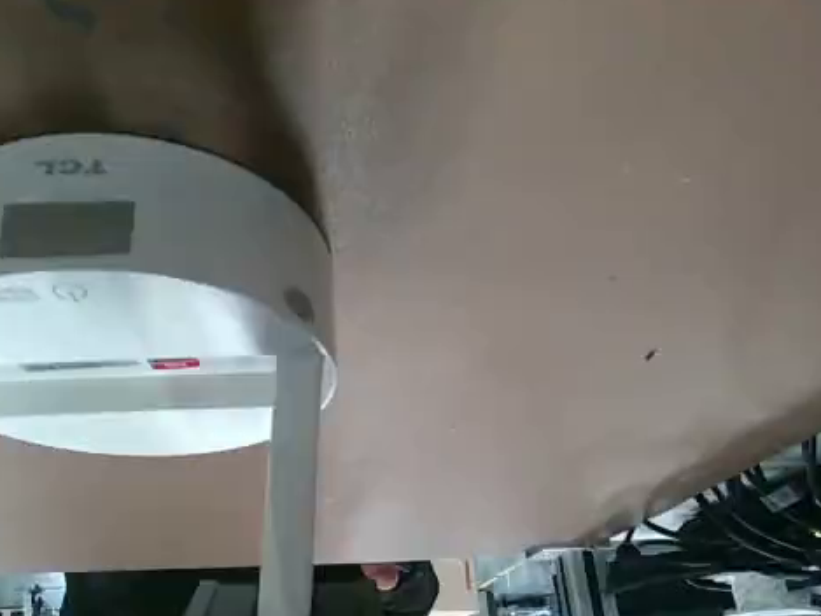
> So how long's the grey rectangle? Report lengths in centimetres. Leave out the unit.
2.7
> At what distance from the camera does the grey rectangle appear? Report lengths in centimetres. Leave out the unit.
13.5
